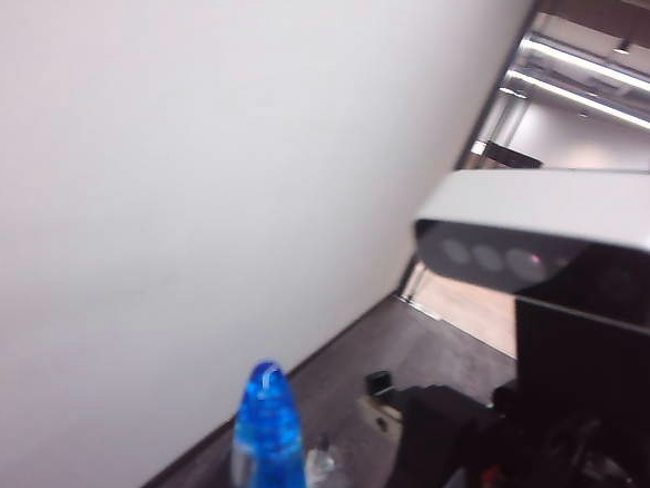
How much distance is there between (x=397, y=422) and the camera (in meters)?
0.203

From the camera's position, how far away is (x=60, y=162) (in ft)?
2.134

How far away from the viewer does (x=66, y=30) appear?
0.576 metres

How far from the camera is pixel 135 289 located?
89.3cm

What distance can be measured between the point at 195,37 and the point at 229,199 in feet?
1.101

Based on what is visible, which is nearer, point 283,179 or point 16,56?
point 16,56

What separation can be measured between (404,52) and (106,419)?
111.7cm

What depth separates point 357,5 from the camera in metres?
1.054

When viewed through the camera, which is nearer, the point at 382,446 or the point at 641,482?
the point at 641,482

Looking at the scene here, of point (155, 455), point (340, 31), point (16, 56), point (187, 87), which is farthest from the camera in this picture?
point (155, 455)

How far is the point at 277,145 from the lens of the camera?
1.045 meters

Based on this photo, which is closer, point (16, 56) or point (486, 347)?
point (16, 56)

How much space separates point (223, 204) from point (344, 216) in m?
0.599

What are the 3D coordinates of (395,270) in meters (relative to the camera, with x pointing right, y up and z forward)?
(0.334, -0.124, 2.381)

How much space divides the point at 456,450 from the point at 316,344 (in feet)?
5.927

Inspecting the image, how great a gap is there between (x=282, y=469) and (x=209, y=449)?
5.516 ft

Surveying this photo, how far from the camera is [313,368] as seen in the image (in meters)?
2.082

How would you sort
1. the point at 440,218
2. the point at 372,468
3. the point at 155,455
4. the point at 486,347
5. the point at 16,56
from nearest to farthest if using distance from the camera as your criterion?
the point at 440,218 → the point at 16,56 → the point at 155,455 → the point at 372,468 → the point at 486,347

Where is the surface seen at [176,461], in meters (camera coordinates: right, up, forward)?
(-0.424, -0.621, 1.442)

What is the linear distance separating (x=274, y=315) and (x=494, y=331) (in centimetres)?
209.3

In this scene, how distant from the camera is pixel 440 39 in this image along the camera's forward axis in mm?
1500

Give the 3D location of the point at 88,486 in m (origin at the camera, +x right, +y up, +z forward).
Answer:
(-0.503, -0.515, 1.076)

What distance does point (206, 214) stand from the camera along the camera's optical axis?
3.134 feet
